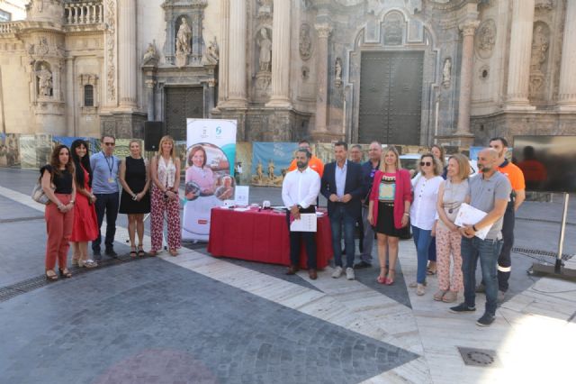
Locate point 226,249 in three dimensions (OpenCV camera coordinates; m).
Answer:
(-1.13, 1.04, 7.41)

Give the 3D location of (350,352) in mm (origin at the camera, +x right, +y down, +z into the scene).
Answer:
(626, 1607, 4062)

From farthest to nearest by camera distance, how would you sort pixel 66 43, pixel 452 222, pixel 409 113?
pixel 66 43
pixel 409 113
pixel 452 222

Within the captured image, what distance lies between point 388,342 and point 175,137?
20.1 m

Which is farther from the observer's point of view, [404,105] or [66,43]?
[66,43]

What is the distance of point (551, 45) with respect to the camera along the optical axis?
57.5 ft

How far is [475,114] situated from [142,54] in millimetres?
17232

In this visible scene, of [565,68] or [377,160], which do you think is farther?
[565,68]

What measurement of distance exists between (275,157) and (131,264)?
10.8m

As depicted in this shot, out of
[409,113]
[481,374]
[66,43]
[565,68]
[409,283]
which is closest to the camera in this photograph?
[481,374]

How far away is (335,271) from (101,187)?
4315 millimetres

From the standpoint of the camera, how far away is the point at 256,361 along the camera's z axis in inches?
152

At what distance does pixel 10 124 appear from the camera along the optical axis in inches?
1061

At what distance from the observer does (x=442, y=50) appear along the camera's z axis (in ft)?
64.0

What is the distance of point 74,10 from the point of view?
2469cm

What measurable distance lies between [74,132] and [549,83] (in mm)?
26072

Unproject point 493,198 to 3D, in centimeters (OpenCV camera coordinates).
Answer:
(235, 8, 464)

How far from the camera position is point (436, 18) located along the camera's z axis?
19516 millimetres

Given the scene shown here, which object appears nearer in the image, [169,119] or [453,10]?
[453,10]

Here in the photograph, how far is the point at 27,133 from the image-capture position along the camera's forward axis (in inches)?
1023

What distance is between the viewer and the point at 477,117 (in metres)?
19.0

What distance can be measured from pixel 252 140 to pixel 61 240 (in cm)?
1322

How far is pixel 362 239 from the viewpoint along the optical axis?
25.5ft
